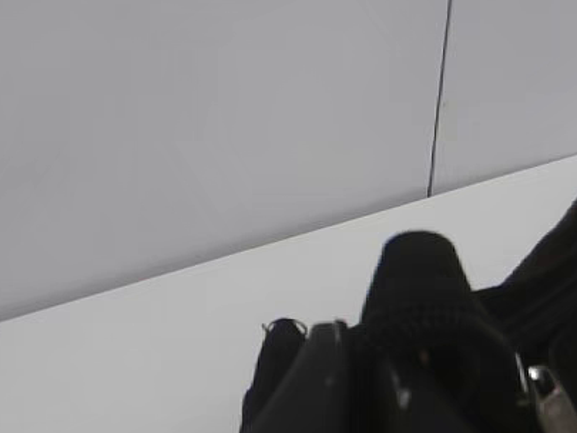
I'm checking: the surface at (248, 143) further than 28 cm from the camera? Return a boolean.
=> True
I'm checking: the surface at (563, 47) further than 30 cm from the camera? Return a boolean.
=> True
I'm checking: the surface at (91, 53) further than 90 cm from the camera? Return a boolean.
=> False
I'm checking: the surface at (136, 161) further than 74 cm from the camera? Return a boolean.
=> False
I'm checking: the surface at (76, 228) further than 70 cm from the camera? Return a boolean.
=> False
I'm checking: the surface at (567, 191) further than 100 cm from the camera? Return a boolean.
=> False
